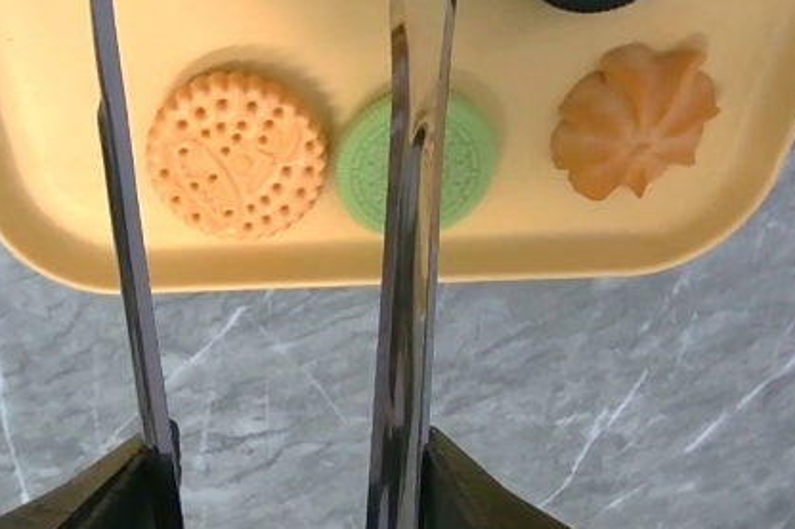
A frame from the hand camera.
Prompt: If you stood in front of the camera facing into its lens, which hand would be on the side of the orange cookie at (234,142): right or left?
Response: right

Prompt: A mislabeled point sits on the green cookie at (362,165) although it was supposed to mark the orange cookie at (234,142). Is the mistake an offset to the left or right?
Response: right

